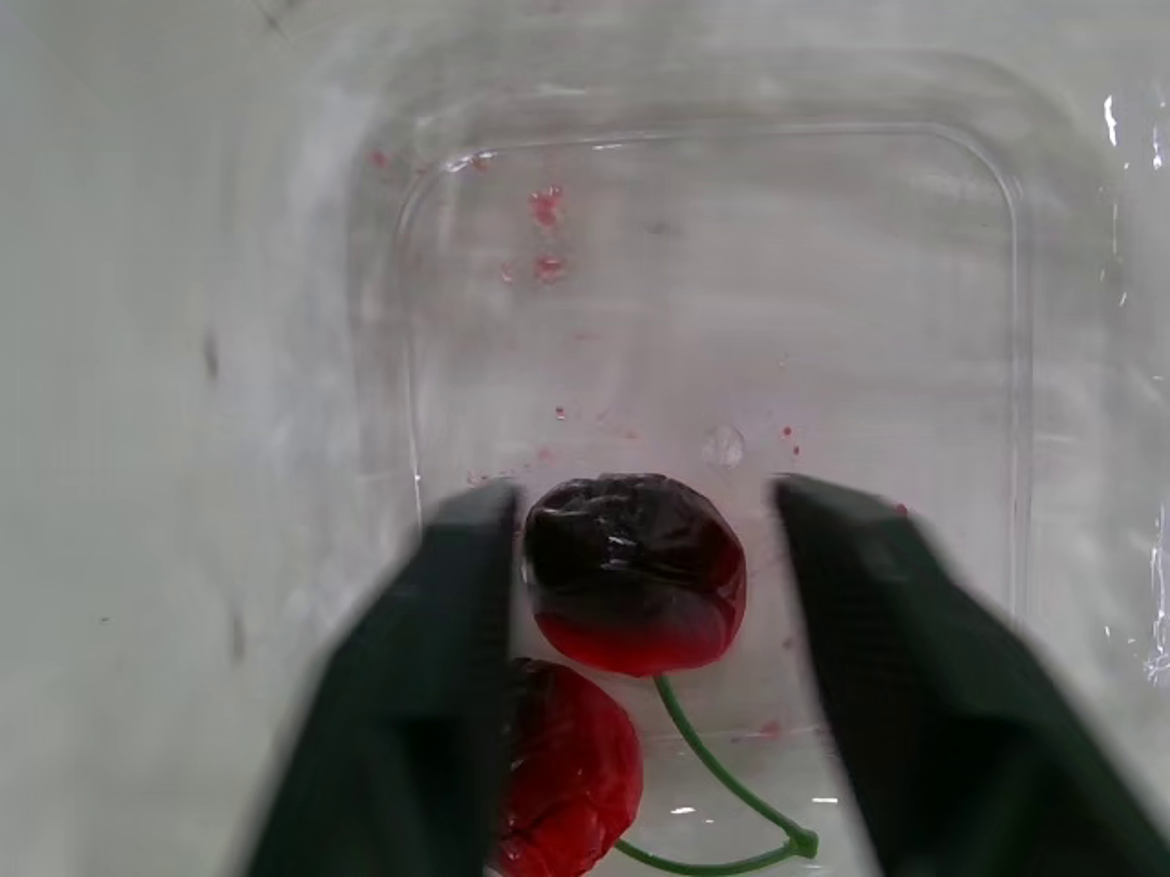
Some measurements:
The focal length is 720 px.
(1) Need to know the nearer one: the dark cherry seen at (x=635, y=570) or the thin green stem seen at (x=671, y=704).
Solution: I'd say the dark cherry.
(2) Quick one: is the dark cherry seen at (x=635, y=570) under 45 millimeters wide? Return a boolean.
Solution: True
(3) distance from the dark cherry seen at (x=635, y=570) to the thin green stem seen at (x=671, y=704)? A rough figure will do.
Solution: Best guess: 3 centimeters.
